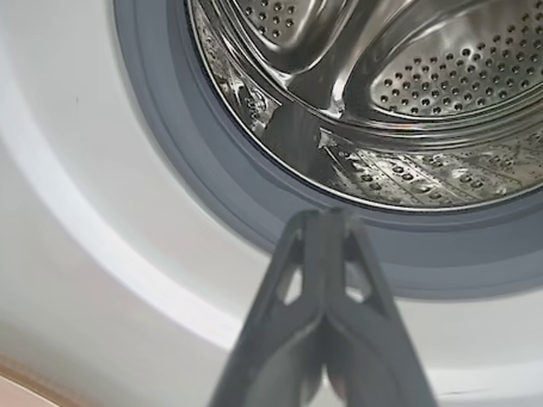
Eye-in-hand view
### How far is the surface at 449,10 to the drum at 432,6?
2.0 cm

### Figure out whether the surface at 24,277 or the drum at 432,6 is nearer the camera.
the surface at 24,277

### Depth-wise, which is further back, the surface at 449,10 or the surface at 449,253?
the surface at 449,10

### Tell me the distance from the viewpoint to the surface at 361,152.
73.1 cm

